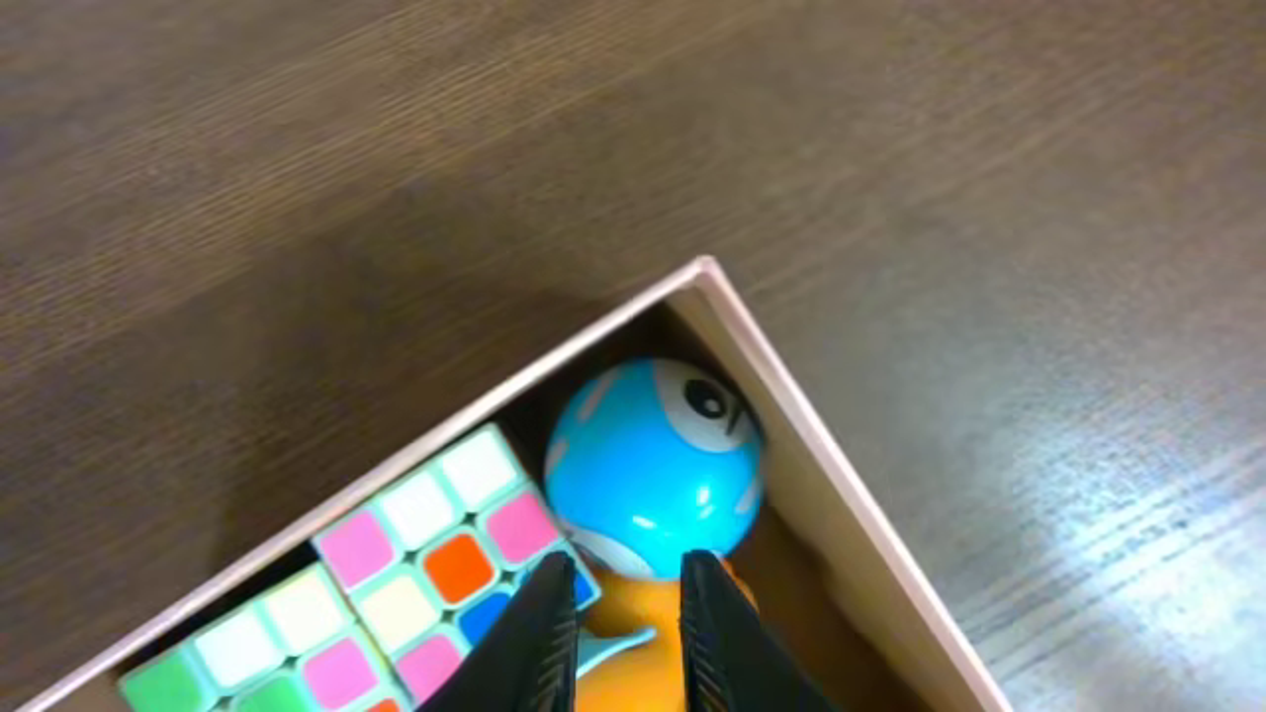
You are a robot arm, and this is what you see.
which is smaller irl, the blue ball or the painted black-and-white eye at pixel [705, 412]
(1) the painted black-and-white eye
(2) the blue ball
1
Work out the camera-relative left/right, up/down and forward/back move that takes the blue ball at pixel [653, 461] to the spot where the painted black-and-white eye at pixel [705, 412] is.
right by 1.3 cm, up by 1.2 cm, forward by 0.4 cm
